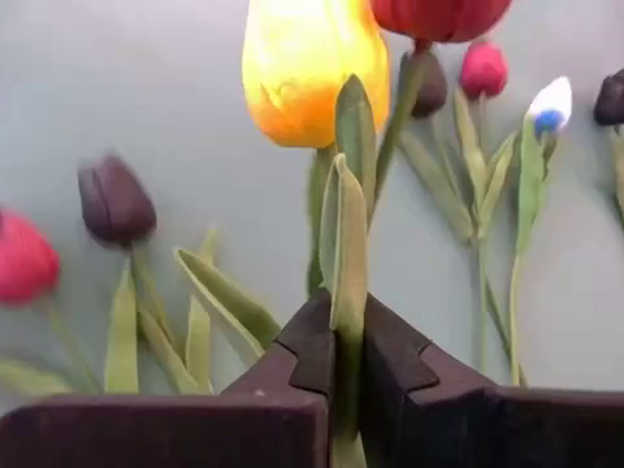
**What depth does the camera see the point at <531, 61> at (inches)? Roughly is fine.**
Approximately 15 in.

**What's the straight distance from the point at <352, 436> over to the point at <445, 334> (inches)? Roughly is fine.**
Close to 9 in.

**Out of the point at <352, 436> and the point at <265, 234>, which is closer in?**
The nearer one is the point at <352, 436>.

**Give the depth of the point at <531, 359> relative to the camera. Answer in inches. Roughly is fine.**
13 in or so.

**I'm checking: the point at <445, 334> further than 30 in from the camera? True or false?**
false

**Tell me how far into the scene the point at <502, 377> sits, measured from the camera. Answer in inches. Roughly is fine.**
Roughly 12 in from the viewpoint.

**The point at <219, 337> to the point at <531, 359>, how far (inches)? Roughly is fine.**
9 in or so.

